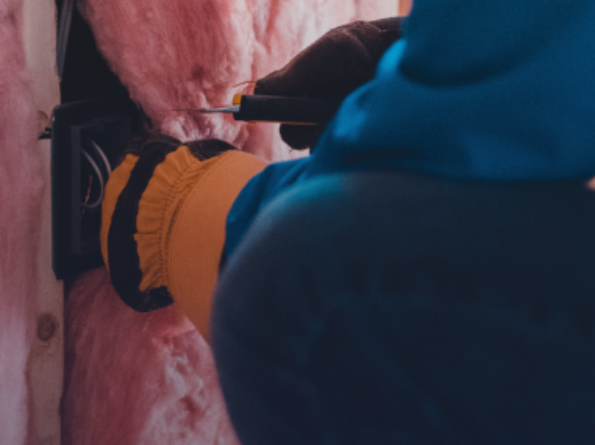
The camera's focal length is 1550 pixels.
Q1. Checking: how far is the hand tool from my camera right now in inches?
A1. 44.0 inches

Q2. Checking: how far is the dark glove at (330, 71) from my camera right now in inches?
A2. 43.3 inches

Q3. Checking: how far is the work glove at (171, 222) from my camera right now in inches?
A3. 45.1 inches

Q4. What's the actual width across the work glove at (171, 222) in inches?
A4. 5.1 inches

